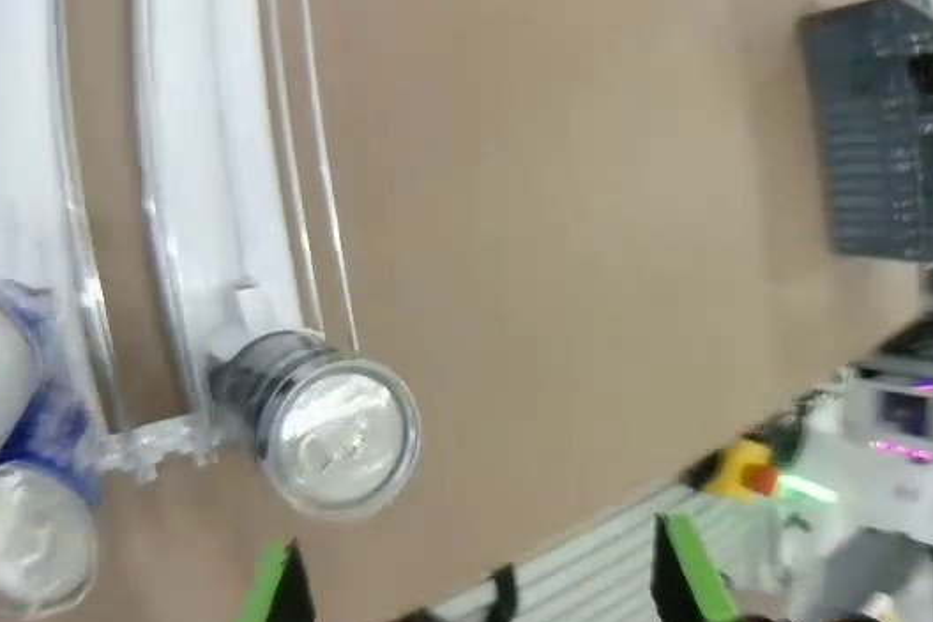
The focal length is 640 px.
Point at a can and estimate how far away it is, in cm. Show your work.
Location: (329, 419)
Endpoints: (257, 463), (392, 373)
Span in pixels = sqrt((392 - 257)^2 + (463 - 373)^2) = 162 px
Actual span ≈ 5.5 cm
Distance = focal length * actual span / span in pixels = 640 * 5.5 / 162 = 21.7 cm
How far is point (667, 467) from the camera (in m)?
0.52
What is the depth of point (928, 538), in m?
0.67
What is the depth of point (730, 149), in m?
0.53
